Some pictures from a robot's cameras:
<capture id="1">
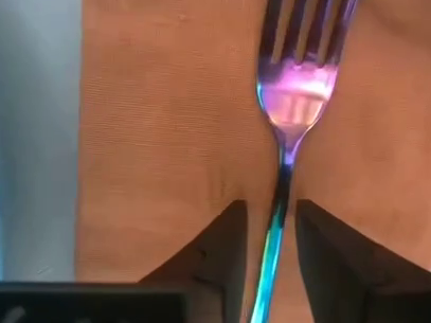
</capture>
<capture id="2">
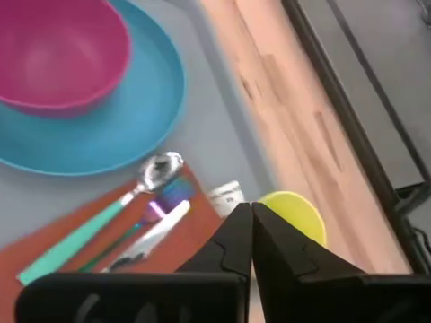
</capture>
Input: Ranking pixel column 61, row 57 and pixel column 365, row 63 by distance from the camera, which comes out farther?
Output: pixel column 365, row 63
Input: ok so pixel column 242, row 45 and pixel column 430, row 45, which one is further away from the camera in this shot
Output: pixel column 430, row 45
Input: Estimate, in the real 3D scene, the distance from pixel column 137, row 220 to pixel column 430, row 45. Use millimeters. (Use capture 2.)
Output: 2875
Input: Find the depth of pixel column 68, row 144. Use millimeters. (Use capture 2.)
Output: 327
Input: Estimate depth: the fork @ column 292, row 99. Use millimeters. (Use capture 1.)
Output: 100
